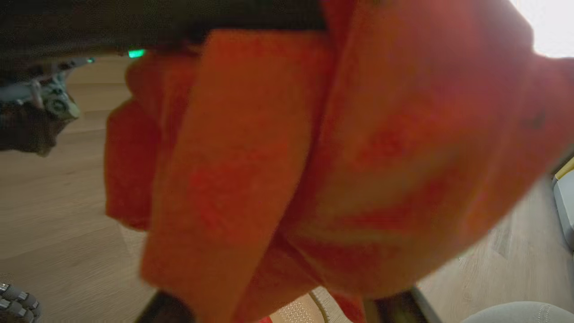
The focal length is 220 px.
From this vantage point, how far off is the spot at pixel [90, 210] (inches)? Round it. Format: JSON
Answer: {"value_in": 24}
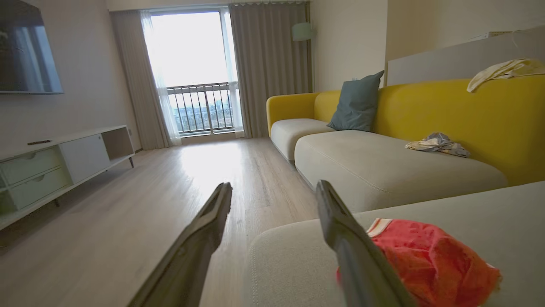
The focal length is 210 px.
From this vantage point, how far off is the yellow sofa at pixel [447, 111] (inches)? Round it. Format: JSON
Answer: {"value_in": 38}
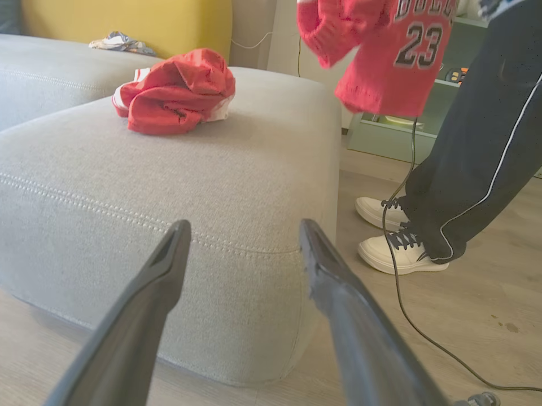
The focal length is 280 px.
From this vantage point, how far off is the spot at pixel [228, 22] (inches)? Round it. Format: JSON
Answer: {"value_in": 46}
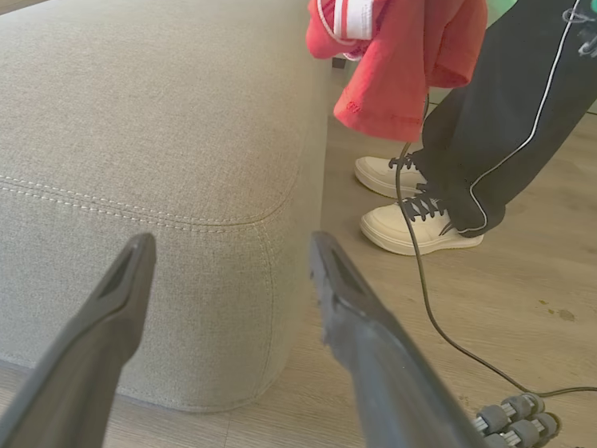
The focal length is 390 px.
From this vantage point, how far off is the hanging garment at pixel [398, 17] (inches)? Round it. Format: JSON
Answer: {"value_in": 9}
